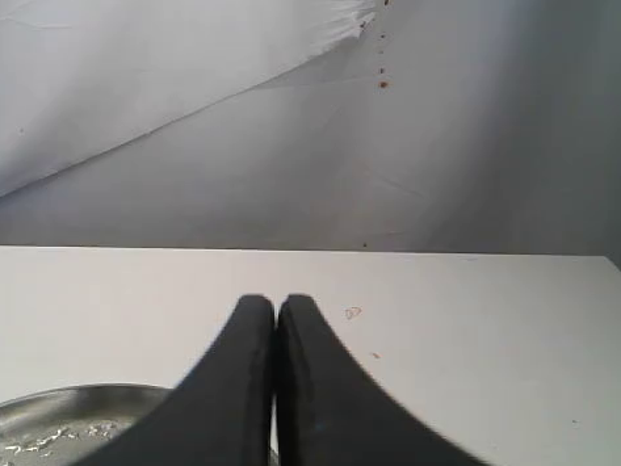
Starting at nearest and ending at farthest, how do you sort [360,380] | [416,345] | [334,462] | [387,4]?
[334,462] → [360,380] → [416,345] → [387,4]

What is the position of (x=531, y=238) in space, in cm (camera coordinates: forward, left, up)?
(99.3, -32.6, -0.7)

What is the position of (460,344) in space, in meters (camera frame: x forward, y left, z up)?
(0.575, -0.128, -0.095)

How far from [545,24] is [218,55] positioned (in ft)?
1.399

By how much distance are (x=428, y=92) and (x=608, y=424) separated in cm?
51.9

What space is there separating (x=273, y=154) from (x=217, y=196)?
0.332 ft

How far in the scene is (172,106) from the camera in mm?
841

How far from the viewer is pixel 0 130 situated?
0.812 m

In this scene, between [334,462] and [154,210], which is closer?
[334,462]

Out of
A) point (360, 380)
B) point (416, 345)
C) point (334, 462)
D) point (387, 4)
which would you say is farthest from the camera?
point (387, 4)

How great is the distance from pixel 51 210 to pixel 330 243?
0.403 metres

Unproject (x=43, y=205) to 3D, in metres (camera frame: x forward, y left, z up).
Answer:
(0.881, 0.371, 0.038)

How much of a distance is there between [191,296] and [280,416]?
536 millimetres

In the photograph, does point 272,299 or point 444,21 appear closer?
point 272,299

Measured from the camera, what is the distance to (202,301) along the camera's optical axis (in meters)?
0.623

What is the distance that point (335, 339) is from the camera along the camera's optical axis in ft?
0.321

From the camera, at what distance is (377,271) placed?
2.290ft

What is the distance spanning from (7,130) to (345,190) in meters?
0.467

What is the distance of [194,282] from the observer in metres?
0.656

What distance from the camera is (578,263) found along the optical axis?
29.01 inches

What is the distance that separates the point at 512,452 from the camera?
45.8 cm

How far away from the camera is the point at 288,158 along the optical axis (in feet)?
2.963

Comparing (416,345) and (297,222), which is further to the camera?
(297,222)
